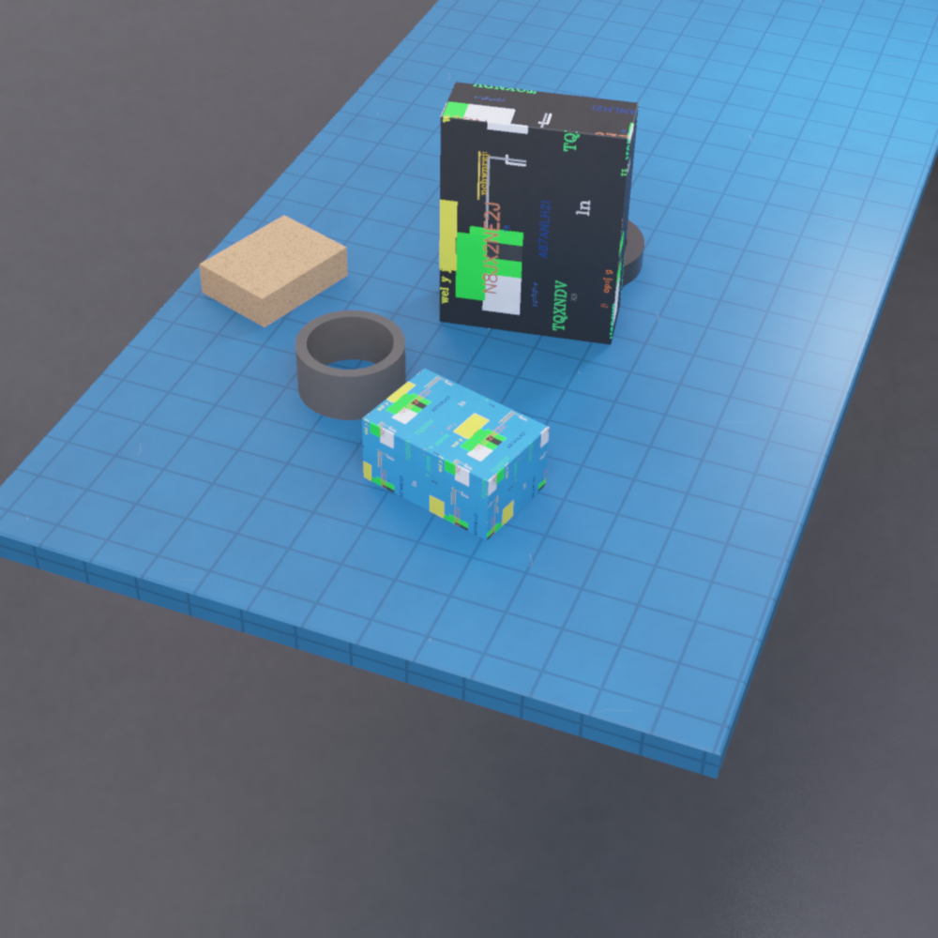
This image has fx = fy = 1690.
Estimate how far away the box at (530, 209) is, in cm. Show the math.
True span ≈ 22.4 cm
Opposite edges: (519, 332), (541, 92)
Span in the image = √((541 - 519)² + (332 - 92)²) = 241 px
Distance = focal length · true span / span in the image = 1690 · 22.4 / 241 = 157.1 cm
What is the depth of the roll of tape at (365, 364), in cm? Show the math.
True span ≈ 9.3 cm
Opposite edges: (297, 366), (405, 363)
Span in the image = √((405 - 297)² + (366 - 363)²) = 108 px
Distance = focal length · true span / span in the image = 1690 · 9.3 / 108 = 145.5 cm
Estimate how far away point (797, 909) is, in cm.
200.4
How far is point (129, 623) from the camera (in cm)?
233.3
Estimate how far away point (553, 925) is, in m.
1.983
